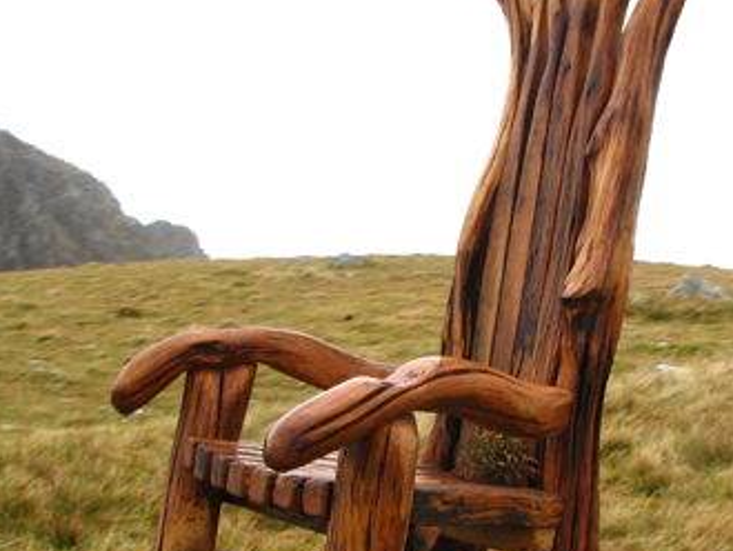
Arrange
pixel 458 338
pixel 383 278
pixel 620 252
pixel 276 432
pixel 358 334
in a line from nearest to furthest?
pixel 276 432 → pixel 620 252 → pixel 458 338 → pixel 358 334 → pixel 383 278

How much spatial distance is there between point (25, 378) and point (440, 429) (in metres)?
10.1

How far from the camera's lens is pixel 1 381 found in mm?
12746

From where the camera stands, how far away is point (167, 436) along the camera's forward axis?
717 centimetres

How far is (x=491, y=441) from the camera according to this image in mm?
3342

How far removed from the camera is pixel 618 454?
6775 mm

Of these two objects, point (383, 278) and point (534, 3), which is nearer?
point (534, 3)

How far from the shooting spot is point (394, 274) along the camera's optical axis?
24.1 m

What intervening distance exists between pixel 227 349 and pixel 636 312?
14.3 metres

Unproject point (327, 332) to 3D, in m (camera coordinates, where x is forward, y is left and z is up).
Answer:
(16.57, 0.59, -0.87)

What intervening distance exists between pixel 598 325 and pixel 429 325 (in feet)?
43.3

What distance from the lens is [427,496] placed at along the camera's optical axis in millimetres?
2717

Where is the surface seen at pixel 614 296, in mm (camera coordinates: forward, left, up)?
(3058, -705, -60)

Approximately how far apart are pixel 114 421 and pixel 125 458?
3.42 meters

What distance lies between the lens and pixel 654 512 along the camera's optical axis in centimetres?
552

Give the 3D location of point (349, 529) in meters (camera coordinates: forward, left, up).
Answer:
(2.52, 0.04, -0.60)

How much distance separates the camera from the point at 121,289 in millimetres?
21925

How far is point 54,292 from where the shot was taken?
71.5ft

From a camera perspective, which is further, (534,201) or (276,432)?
(534,201)

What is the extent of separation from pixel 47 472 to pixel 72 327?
11613 millimetres

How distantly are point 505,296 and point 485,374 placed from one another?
2.84 ft

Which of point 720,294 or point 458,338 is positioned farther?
point 720,294

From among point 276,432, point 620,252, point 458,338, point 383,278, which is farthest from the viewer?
point 383,278
